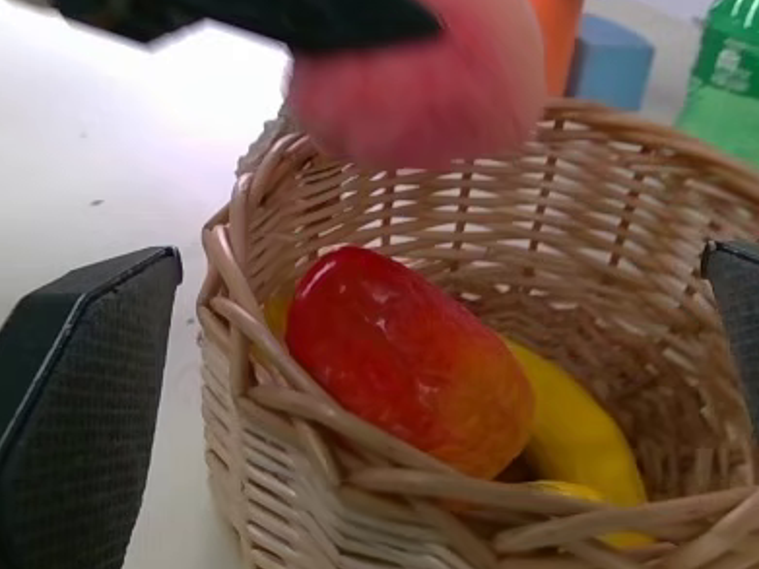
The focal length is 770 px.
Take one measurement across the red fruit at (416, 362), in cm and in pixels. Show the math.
Actual size ≈ 7.0 cm
Edge pixels: (297, 291), (529, 430)
Apparent size = √((529 - 297)² + (430 - 291)²) = 270 px
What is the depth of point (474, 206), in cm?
30.8
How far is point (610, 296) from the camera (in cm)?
31.1
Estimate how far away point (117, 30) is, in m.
0.186
